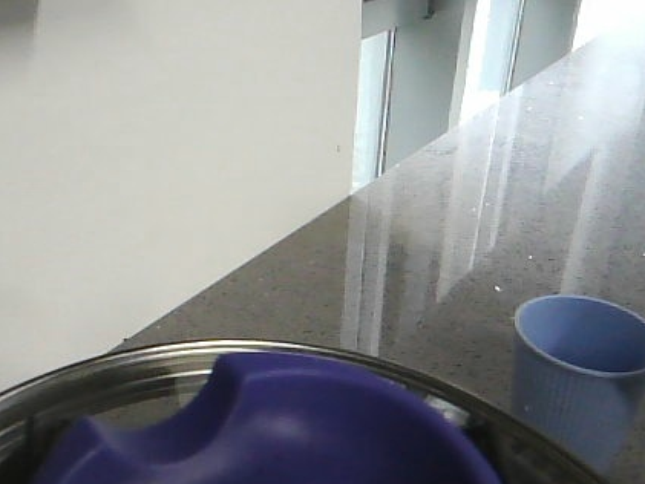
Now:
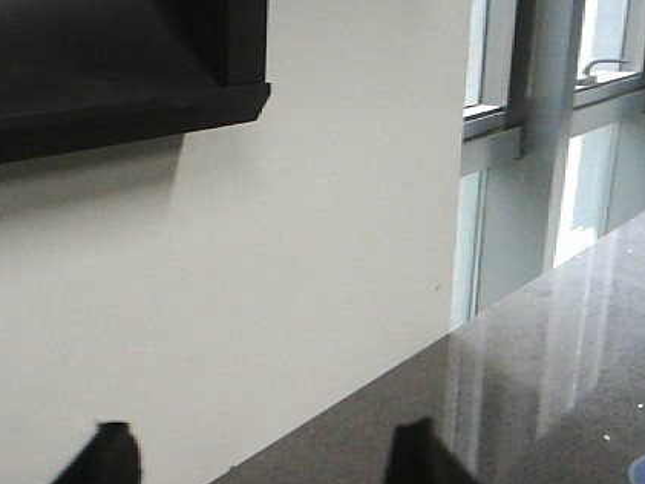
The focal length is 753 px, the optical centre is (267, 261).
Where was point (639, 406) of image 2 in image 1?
[529, 257]
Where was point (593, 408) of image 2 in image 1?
[485, 261]
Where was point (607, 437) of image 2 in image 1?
[498, 288]
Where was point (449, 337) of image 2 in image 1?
[350, 199]
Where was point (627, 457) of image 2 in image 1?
[515, 305]
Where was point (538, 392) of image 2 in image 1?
[438, 250]
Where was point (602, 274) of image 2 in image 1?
[502, 132]
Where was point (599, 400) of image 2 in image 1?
[493, 254]
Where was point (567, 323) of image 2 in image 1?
[466, 182]
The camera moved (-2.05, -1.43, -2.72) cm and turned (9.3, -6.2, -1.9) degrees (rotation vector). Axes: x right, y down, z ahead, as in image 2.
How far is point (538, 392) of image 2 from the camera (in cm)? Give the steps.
Match in image 1: (438, 250)
Lens distortion: small
With the camera's turn undone = (438, 250) rotated by (-9.3, 6.2, 1.9) degrees = (527, 382)
Parallax in x = 527 − 538 = -11 px
Pixels from centre = 527 − 267 = 260 px
Depth = (focal length × move right − pixels from centre × move ahead) ÷ parallax = (753 × (-2.05) − 260 × (-2.72)) ÷ (-11) = (-1543.65 − (-707.2)) ÷ (-11) = -836.45 ÷ (-11) = 76.0 cm
